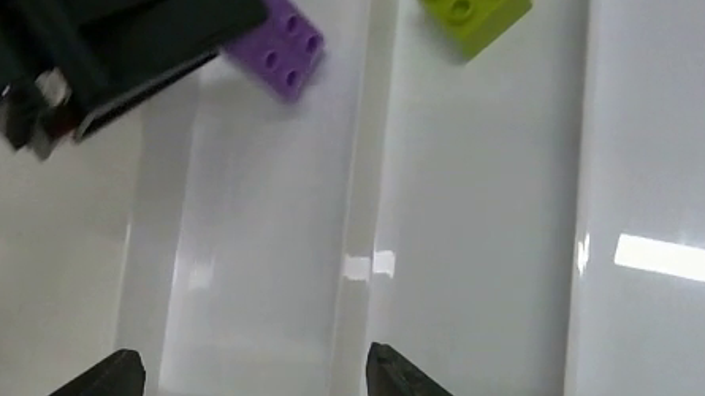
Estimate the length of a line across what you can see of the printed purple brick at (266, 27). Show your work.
Physical size ≈ 3.4 cm
Edges: (239, 62), (289, 0)
Size in pixels = √((289 - 239)² + (62 - 0)²) = 80 px
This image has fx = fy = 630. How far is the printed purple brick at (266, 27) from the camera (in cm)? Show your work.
Depth = focal length × physical size / size in pixels = 630 × 3.4 / 80 = 26.8 cm
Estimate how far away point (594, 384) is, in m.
0.217
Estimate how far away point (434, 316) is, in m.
0.246
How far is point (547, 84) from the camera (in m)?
0.239
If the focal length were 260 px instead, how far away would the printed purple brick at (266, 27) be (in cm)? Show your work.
Depth = focal length × physical size / size in pixels = 260 × 3.4 / 80 = 11.1 cm
